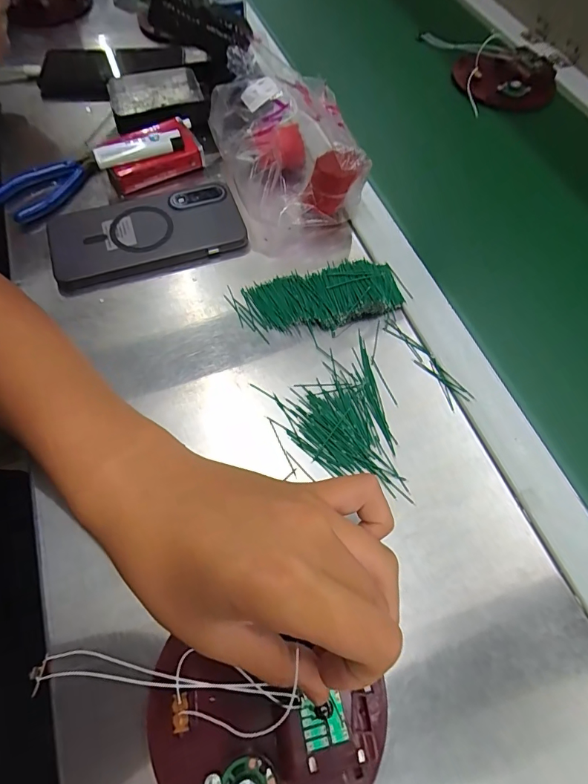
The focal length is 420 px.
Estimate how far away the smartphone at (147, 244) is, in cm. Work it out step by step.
Opposite edges: (50, 259), (239, 210)
True size across the line of sight ≈ 17.3 cm
Size in pixels = √((239 - 50)² + (259 - 210)²) = 195 px
Distance = focal length · true size / size in pixels = 420 · 17.3 / 195 = 37.3 cm
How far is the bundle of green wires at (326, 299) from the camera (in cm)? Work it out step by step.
Opposite edges: (239, 320), (398, 284)
True size across the line of sight ≈ 13.3 cm
Size in pixels = √((398 - 239)² + (320 - 284)²) = 163 px
Distance = focal length · true size / size in pixels = 420 · 13.3 / 163 = 34.3 cm
